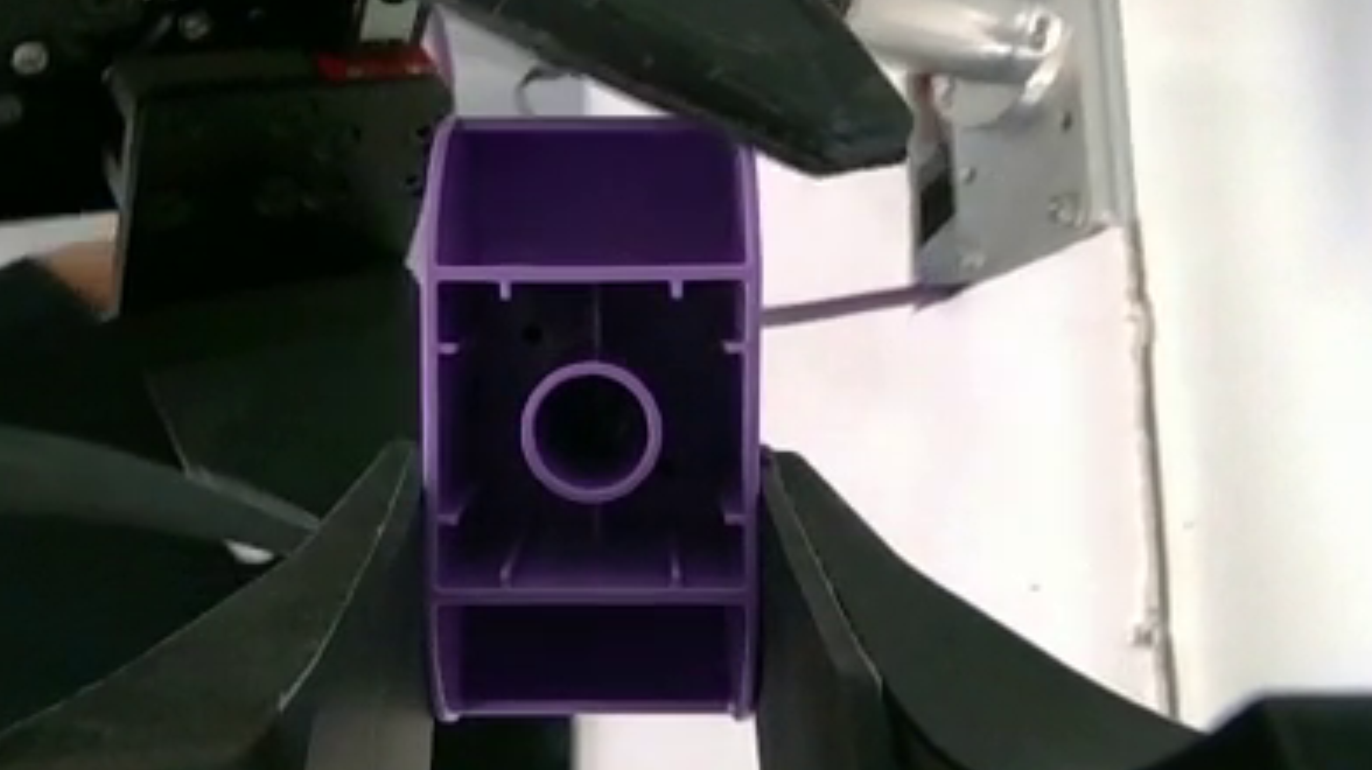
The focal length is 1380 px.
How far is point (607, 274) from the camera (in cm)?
12.7
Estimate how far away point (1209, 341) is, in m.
0.39
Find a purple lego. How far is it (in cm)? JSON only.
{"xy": [593, 246], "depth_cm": 13.4}
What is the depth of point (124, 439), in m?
0.19
